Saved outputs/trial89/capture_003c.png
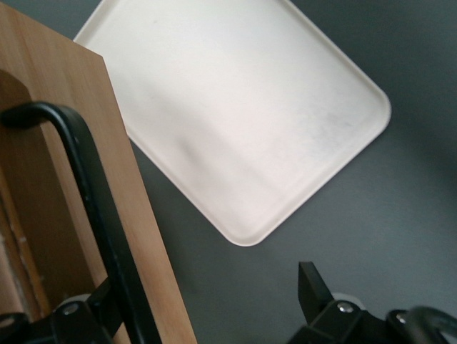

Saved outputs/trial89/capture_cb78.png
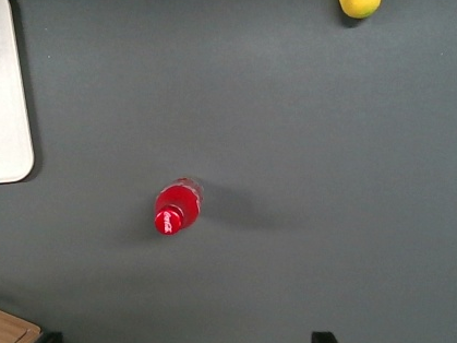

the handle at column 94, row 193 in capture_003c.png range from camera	4.5 inches
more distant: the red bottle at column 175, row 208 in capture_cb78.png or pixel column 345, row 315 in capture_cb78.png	pixel column 345, row 315 in capture_cb78.png
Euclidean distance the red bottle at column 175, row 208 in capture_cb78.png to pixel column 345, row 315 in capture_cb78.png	13.6 inches
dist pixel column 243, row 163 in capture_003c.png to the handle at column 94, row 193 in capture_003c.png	10.7 inches
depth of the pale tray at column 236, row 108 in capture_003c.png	14.5 inches
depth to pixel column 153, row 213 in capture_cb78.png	23.6 inches
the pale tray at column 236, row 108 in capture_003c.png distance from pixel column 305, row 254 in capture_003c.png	8.6 inches
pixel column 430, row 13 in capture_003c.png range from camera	12.6 inches
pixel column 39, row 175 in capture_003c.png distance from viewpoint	5.3 inches
